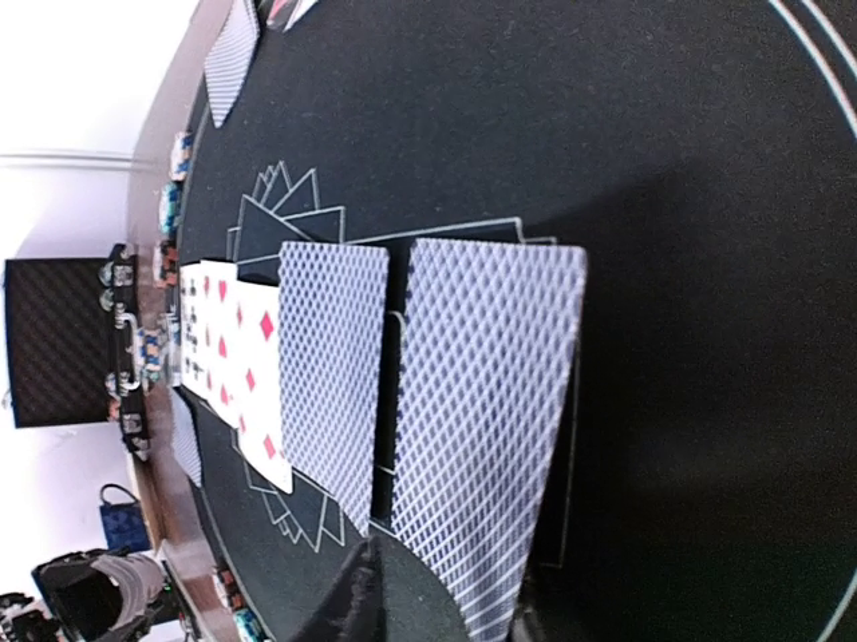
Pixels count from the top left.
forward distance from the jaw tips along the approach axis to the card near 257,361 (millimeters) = 97
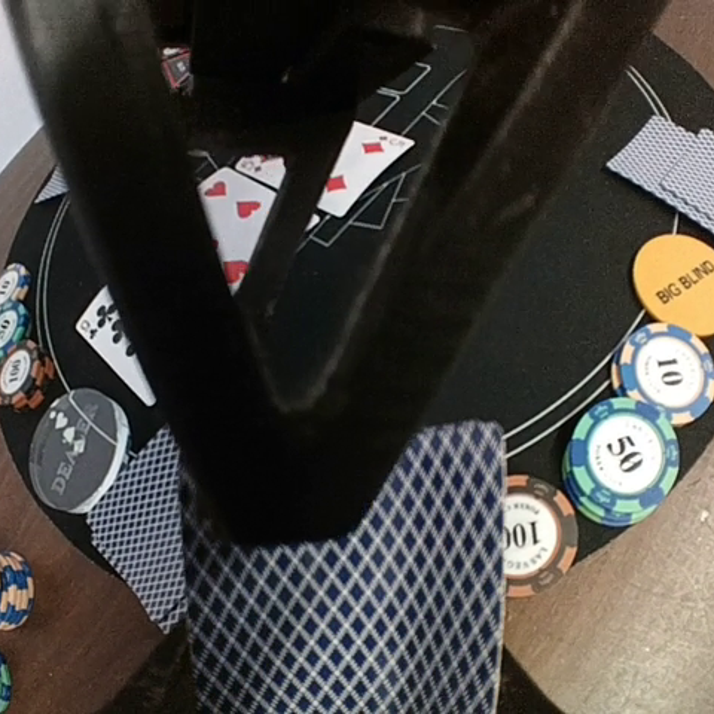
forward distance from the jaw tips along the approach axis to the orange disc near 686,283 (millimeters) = 104
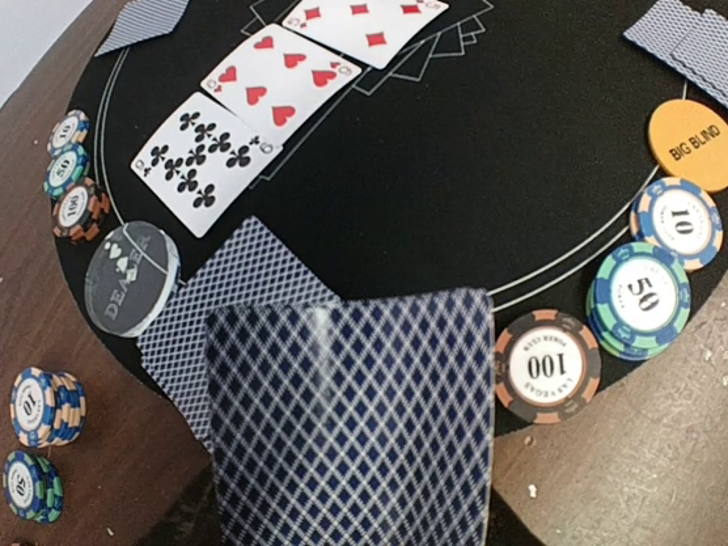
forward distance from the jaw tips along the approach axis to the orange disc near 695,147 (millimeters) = 90
